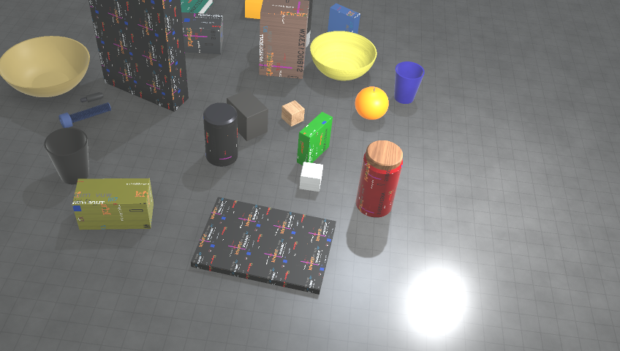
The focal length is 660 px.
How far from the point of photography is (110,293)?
1123mm

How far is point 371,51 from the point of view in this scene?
158.4 cm

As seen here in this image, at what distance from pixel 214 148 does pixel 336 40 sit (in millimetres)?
489

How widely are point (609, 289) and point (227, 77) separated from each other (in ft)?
3.054

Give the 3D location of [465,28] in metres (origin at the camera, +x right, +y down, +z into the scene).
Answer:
(0.419, -0.397, 1.770)

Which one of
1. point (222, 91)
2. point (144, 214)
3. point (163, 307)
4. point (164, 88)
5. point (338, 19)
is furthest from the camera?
point (338, 19)

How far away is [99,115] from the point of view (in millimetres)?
1430

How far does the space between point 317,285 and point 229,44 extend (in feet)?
2.470

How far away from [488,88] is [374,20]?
37.0cm

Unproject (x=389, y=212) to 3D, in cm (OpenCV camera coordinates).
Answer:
(15.5, 7.2, 128.5)

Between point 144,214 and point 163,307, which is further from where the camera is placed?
point 144,214

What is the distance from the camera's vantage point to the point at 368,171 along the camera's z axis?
1.200 meters

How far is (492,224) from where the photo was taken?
129.1cm

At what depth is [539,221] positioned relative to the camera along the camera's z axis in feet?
4.286

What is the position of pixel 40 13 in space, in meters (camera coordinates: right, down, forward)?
(-0.690, -0.414, 1.680)

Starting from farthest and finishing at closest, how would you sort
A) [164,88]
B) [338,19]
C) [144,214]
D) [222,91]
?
[338,19], [222,91], [164,88], [144,214]

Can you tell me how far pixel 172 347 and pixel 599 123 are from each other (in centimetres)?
108.9

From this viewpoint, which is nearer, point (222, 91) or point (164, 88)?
point (164, 88)

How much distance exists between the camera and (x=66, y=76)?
4.948ft

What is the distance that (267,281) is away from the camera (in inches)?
45.52

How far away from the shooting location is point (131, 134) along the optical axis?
139.7cm

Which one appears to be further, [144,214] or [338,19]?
[338,19]

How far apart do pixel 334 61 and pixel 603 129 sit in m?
0.650
